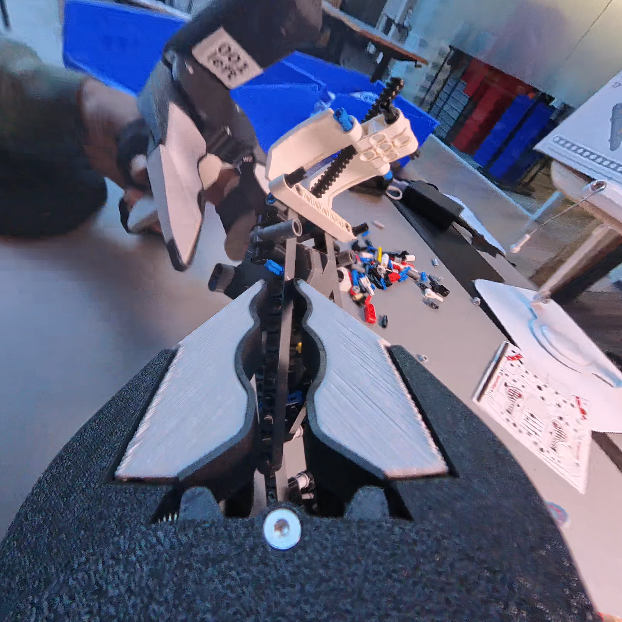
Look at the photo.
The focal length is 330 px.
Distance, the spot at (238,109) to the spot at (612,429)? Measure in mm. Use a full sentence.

As the crow flies, the spot at (238,109) to the spot at (612,429) is 473 millimetres.

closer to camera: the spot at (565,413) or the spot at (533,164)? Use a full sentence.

Between the spot at (565,413) and the spot at (533,164), the lens is nearest to the spot at (565,413).

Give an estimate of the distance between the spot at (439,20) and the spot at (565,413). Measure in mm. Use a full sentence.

Going straight from the spot at (439,20) to the spot at (565,413) covers 5986 millimetres.

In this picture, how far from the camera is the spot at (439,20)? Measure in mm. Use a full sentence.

From the lens, the spot at (439,20) is about 4620 millimetres away.

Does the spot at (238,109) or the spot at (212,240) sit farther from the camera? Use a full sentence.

Between the spot at (238,109) and the spot at (212,240), the one lying at greater depth is the spot at (212,240).

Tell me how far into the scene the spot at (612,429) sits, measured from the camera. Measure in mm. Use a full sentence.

Looking through the camera, the spot at (612,429) is about 367 millimetres away.

